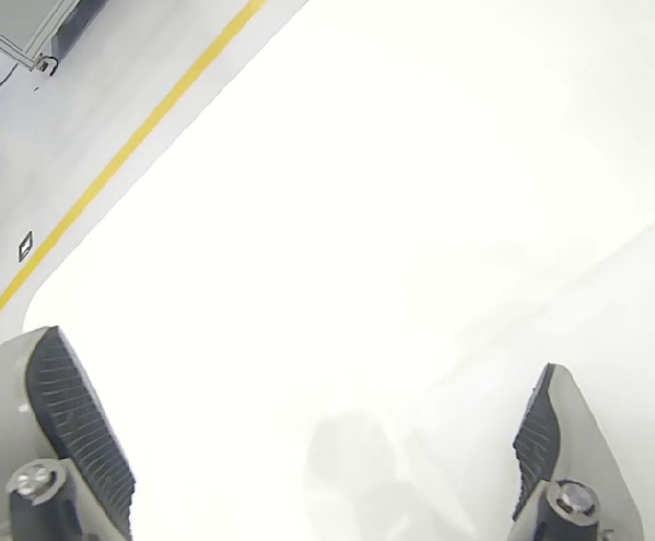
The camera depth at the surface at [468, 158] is 0.21 m.
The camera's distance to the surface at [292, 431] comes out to 0.20 m.
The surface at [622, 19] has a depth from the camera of 0.19 m.
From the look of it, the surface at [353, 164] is 0.24 m from the camera.
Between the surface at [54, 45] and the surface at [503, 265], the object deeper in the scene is the surface at [54, 45].
